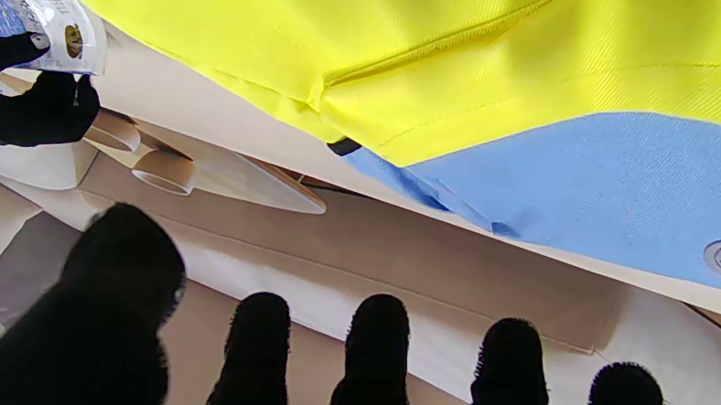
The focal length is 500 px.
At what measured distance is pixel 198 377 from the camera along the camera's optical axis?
61.7 centimetres

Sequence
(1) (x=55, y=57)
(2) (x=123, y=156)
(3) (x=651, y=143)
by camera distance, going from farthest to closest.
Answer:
1. (2) (x=123, y=156)
2. (1) (x=55, y=57)
3. (3) (x=651, y=143)

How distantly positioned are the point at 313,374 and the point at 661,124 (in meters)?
0.49

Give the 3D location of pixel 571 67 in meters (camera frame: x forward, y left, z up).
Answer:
(0.173, -0.073, 0.046)

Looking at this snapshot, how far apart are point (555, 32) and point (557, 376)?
1.396ft

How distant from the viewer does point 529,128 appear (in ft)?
0.70

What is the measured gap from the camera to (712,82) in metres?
0.14

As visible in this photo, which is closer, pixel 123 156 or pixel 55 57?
pixel 55 57

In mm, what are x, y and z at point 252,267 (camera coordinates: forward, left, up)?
(645, 139, -84)

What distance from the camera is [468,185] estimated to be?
0.948 feet

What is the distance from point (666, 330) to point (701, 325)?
3.5 centimetres

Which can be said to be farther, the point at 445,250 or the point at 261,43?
the point at 445,250

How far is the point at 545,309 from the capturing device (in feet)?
1.68

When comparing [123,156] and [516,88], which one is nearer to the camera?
[516,88]

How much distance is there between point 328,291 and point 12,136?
1.136 ft

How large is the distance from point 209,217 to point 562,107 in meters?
0.59

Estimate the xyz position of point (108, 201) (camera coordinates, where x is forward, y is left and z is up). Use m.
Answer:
(0.799, 0.400, 0.001)

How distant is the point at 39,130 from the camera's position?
44.2 cm

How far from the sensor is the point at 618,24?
0.15 metres

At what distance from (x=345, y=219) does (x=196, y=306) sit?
0.773ft

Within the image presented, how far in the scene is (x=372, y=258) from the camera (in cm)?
59.4

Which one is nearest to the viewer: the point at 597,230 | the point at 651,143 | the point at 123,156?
the point at 651,143

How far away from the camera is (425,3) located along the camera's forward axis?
183 mm
